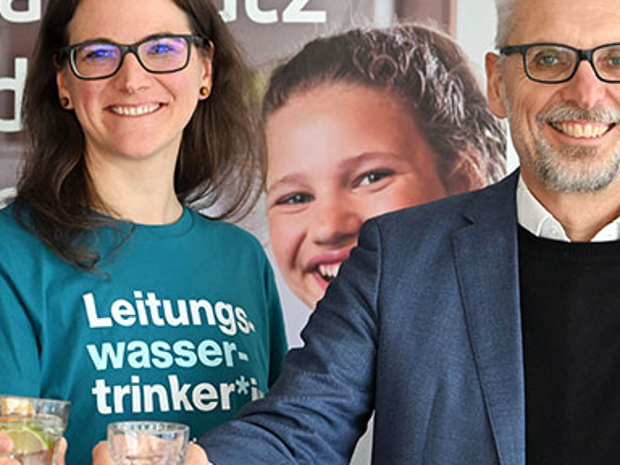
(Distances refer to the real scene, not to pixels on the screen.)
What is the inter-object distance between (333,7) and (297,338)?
23.7 inches

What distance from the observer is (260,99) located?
2.73m

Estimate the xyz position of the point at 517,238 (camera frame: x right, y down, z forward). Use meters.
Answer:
(0.24, 0.01, 1.82)

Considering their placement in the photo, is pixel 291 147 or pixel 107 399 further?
pixel 291 147

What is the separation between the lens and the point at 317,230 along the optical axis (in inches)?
109

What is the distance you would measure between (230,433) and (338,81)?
111cm

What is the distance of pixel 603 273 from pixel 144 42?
62cm

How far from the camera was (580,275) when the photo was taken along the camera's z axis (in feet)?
5.88

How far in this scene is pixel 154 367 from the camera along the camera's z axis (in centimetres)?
183

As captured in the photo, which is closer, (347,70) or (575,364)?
(575,364)

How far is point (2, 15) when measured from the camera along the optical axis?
108 inches

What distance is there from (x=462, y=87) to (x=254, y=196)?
49 centimetres

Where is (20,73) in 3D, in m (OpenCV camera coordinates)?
(-0.52, -0.29, 2.77)

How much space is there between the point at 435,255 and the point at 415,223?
0.06 metres

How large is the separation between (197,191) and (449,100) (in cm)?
76

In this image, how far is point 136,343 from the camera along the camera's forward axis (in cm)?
183

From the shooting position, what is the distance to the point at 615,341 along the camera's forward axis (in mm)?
1764

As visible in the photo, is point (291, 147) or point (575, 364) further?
point (291, 147)

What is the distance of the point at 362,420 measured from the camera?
1.88 metres

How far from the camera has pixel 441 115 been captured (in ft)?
8.97

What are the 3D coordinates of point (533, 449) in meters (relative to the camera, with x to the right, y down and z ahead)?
(0.25, 0.24, 1.73)
